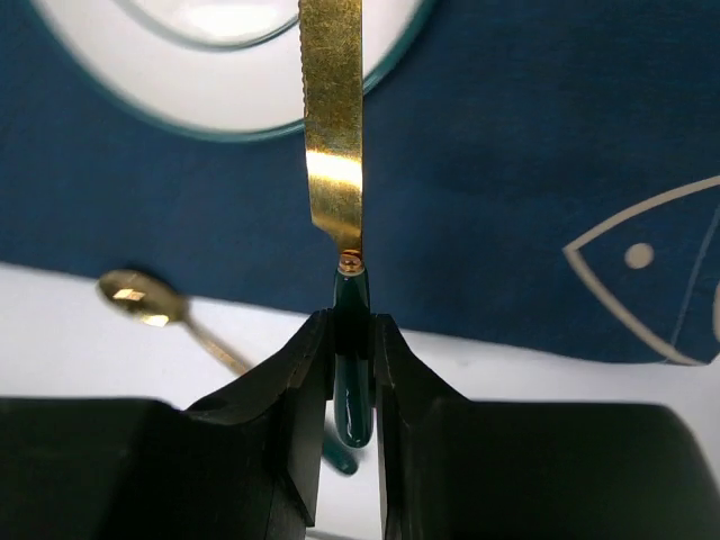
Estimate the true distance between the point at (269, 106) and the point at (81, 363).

0.214 m

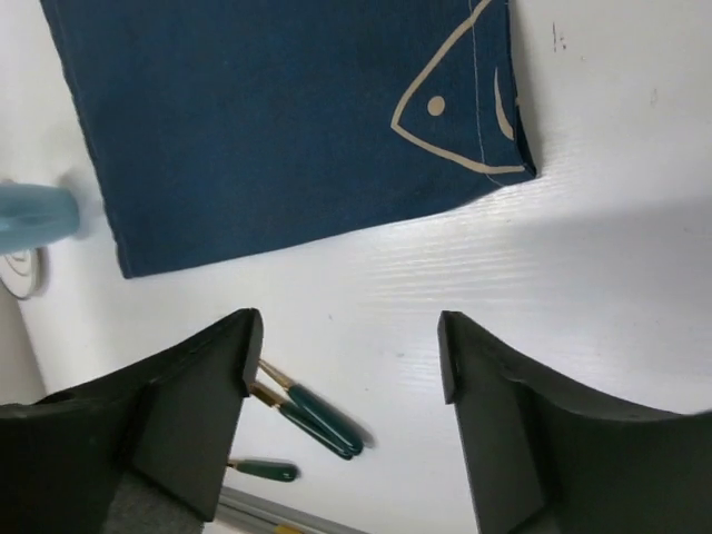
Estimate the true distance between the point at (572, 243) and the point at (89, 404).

0.223 m

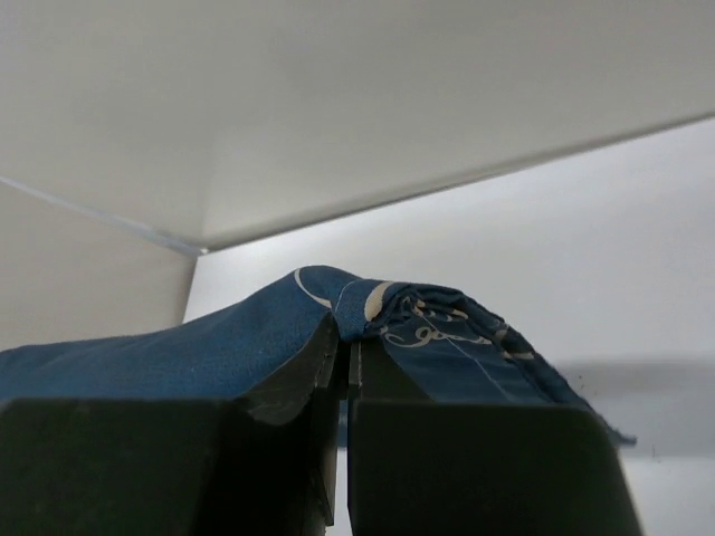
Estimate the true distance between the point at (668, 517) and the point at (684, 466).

0.048 m

